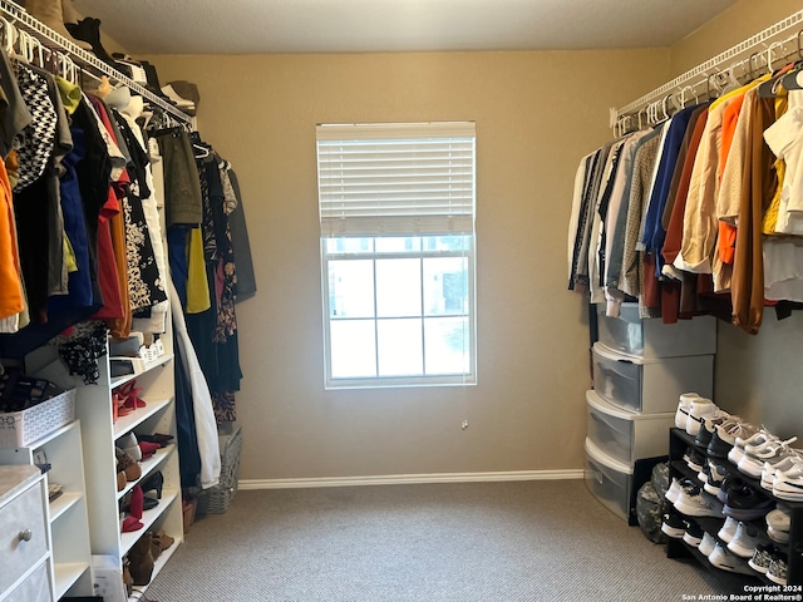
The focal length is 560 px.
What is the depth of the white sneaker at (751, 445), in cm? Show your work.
Edges: (727, 457), (778, 439)
Real size across the view ≈ 18.3 cm
Size in the image = √((778 - 727)² + (457 - 439)²) = 54 px
Depth = focal length × real size / size in the image = 560 × 18.3 / 54 = 189.8 cm
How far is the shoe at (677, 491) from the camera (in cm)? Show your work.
Edges: (684, 479), (672, 503)
Real size across the view ≈ 10.6 cm
Size in the image = √((684 - 672)² + (503 - 479)²) = 27 px
Depth = focal length × real size / size in the image = 560 × 10.6 / 27 = 219.9 cm
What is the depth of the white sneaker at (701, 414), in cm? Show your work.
Edges: (713, 402), (686, 432)
Real size across the view ≈ 15.5 cm
Size in the image = √((713 - 686)² + (432 - 402)²) = 40 px
Depth = focal length × real size / size in the image = 560 × 15.5 / 40 = 217.0 cm
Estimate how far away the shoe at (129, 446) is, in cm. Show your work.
Edges: (124, 435), (139, 461)
Real size across the view ≈ 11.6 cm
Size in the image = √((139 - 124)² + (461 - 435)²) = 30 px
Depth = focal length × real size / size in the image = 560 × 11.6 / 30 = 216.5 cm
